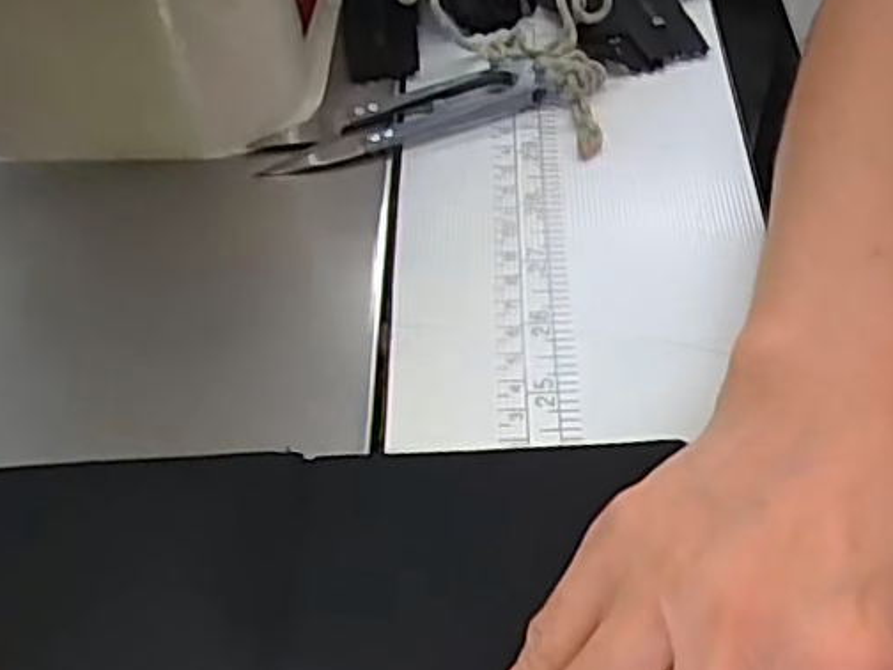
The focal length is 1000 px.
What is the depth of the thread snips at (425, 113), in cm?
34.3
